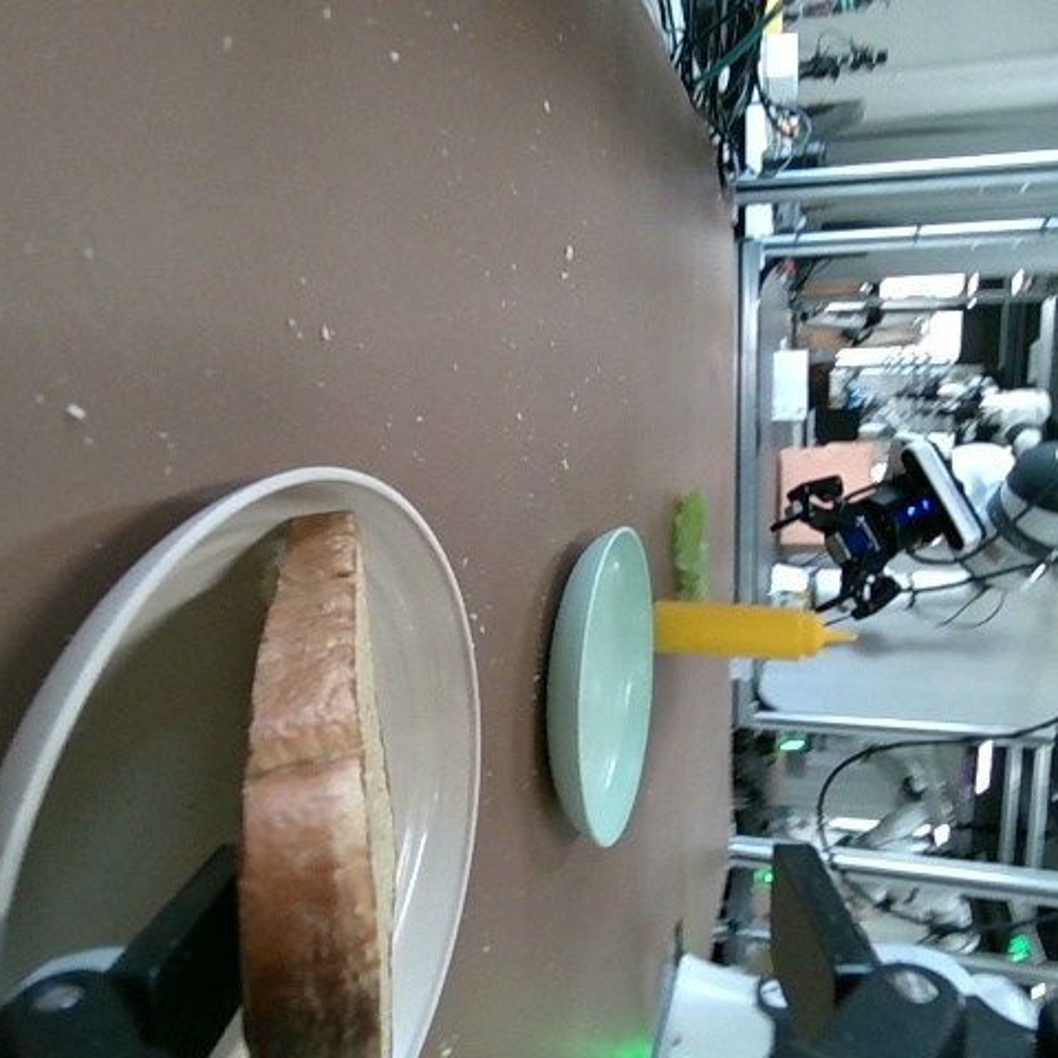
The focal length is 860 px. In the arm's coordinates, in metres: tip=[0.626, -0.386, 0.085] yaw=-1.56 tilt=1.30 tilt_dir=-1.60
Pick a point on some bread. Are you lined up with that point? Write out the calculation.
Bread: pixel (316, 772)
Where the gripper would land if lowered vertically: (159, 813)
Error right in the image ≈ -0.038 m (as if seen from straight overhead; perspective puts the point's pixel right of the landing spot)
Error up in the image ≈ 0.031 m
Image right, in the arm's axes = (cos(yaw), sin(yaw)) = (cos(-1.56), sin(-1.56)) = (0.011, -1.000)
Image up, in the arm's axes = (-sin(yaw), cos(yaw)) = (1.000, 0.011)
Move = error right × image right + error up × image up = -0.038 × (0.011, -1.000) + 0.031 × (1.000, 0.011) = (0.031, 0.038) m
New position = tip + move = (0.626, -0.386) + (0.031, 0.038) = (0.657, -0.348) m
Distance to move = √(0.031² + 0.038²) = 0.049 m
Lined up (within 0.02 m)? 0.049 ≥ 0.02, so no
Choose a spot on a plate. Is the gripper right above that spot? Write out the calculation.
Plate: pixel (131, 726)
Where the gripper would land if lowered vertically: (159, 813)
Error right in the image ≈ -0.005 m
Error up in the image ≈ 0.022 m
Image right, in the arm's axes = (cos(yaw), sin(yaw)) = (cos(-1.56), sin(-1.56)) = (0.011, -1.000)
Image up, in the arm's axes = (-sin(yaw), cos(yaw)) = (1.000, 0.011)
Move = error right × image right + error up × image up = -0.005 × (0.011, -1.000) + 0.022 × (1.000, 0.011) = (0.022, 0.005) m
New position = tip + move = (0.626, -0.386) + (0.022, 0.005) = (0.648, -0.381) m
Distance to move = √(0.022² + 0.005²) = 0.023 m
Lined up (within 0.02 m)? 0.023 ≥ 0.02, so no
